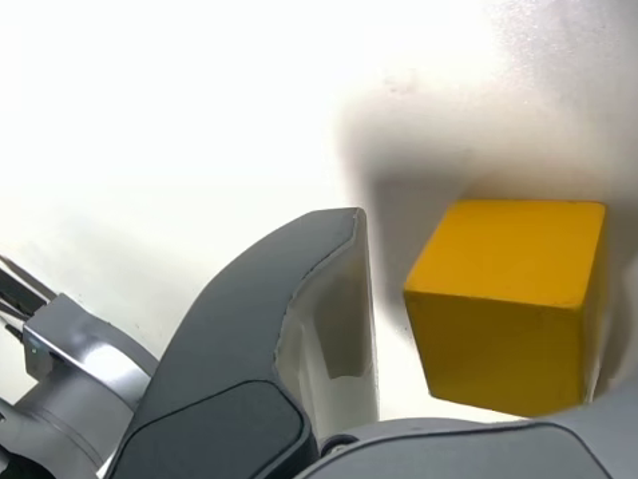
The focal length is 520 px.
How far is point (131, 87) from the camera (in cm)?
18.0
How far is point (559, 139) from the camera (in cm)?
12.5
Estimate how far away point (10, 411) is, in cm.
28.8
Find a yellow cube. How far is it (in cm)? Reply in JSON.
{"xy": [507, 281], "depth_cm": 11.1}
